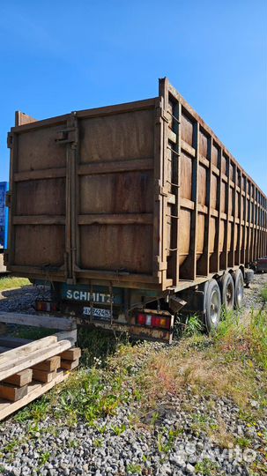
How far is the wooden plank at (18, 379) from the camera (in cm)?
277.7
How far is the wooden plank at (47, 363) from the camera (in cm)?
316.0
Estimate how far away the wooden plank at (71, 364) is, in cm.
352.7
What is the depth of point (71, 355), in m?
3.52
